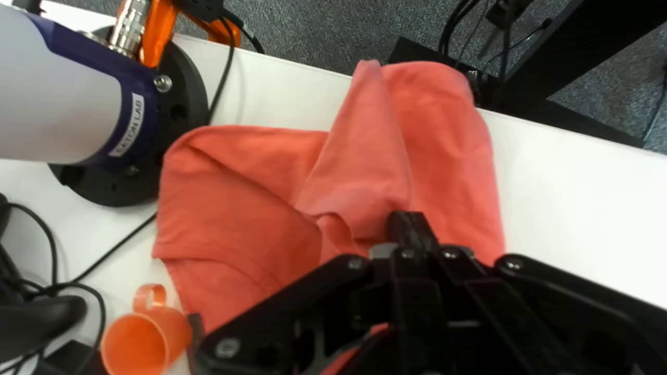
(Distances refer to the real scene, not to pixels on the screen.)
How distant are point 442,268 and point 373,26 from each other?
103.2cm

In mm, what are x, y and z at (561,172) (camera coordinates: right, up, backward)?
(161, 11, -272)

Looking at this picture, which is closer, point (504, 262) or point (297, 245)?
point (504, 262)

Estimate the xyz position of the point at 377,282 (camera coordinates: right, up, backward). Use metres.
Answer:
(0.014, -0.030, -0.123)

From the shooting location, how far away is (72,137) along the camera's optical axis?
0.844ft

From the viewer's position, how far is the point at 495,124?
280 millimetres

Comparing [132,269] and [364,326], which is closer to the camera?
[364,326]

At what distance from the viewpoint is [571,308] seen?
0.340 ft

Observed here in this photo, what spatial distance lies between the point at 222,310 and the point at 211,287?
1.9 centimetres

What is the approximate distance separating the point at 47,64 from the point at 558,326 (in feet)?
0.910

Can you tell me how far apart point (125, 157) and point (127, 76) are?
0.068 meters

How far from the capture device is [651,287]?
26.1cm

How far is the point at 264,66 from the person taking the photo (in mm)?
313

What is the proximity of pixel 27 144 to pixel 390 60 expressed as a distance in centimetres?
83.2

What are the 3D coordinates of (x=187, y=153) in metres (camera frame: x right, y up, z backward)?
(-0.110, 0.026, -0.285)

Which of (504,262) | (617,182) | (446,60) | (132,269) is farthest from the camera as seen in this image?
(446,60)

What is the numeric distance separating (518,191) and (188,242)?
24.6 centimetres

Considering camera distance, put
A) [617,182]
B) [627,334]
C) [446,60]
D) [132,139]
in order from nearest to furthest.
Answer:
[627,334] < [617,182] < [132,139] < [446,60]

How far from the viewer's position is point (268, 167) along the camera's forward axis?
0.269 metres

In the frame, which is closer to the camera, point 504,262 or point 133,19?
point 504,262

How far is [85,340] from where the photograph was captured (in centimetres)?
35.6

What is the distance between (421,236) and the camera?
0.465 feet

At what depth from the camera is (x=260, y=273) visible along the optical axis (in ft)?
0.930
